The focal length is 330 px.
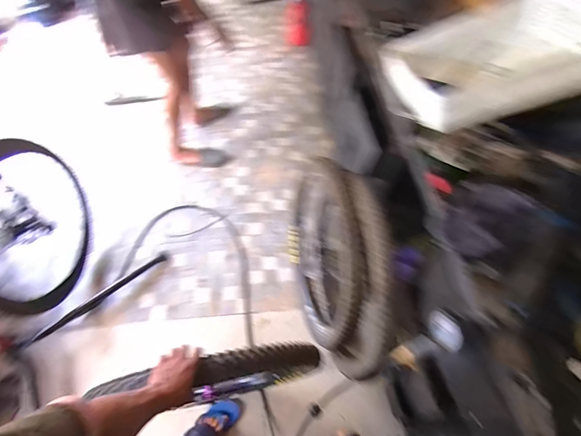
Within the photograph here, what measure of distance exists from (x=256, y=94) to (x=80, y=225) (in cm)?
134.3

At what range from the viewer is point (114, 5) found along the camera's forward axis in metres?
1.337

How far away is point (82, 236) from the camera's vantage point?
5.148ft

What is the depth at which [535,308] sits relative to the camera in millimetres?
576

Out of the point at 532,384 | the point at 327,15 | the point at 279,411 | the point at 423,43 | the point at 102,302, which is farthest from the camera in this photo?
the point at 327,15

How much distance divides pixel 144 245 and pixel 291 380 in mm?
950

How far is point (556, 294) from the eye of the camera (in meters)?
0.571

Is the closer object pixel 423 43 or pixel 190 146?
pixel 423 43

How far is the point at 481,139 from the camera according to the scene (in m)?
0.673

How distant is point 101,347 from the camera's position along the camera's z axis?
1395mm

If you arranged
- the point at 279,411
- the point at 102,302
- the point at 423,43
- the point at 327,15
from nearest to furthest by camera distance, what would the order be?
the point at 423,43 < the point at 279,411 < the point at 102,302 < the point at 327,15

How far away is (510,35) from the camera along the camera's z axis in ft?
2.477

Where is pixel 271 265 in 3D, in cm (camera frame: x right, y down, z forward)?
(-9.7, 22.3, 154.0)

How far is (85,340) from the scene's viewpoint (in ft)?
4.534

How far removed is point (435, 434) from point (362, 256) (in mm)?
454

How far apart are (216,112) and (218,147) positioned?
289 mm

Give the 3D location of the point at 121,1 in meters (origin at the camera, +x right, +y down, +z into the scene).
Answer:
(-0.712, -0.908, 1.316)

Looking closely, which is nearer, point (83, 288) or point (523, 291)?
point (523, 291)

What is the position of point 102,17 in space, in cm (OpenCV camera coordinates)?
(-115.1, -122.0, 190.1)

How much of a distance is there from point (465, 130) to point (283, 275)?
3.246ft

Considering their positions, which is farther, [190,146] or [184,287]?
[190,146]

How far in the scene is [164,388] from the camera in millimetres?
602

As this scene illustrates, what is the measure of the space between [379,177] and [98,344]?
1370mm
